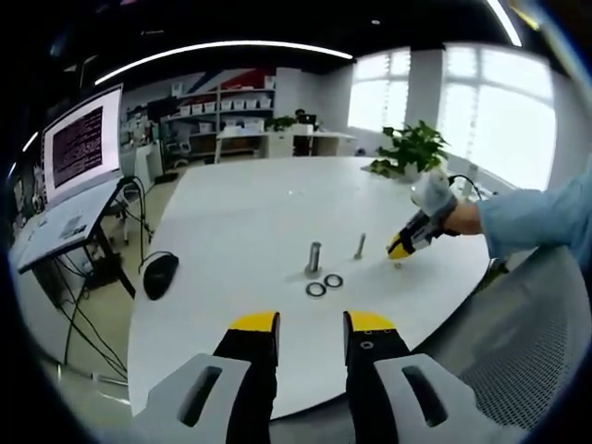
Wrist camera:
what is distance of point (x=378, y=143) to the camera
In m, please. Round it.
The range from the camera to point (x=378, y=143) is 3.64 m.

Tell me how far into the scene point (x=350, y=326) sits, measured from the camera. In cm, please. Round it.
The camera is separated from point (x=350, y=326) by 9 cm.

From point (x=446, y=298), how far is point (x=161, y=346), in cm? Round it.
From point (x=446, y=298) to point (x=161, y=346) it is 52 cm.

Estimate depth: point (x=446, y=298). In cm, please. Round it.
Point (x=446, y=298) appears at a camera distance of 31 cm.

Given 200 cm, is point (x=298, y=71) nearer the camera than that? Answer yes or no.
no

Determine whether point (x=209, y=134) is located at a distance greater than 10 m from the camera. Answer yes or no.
no

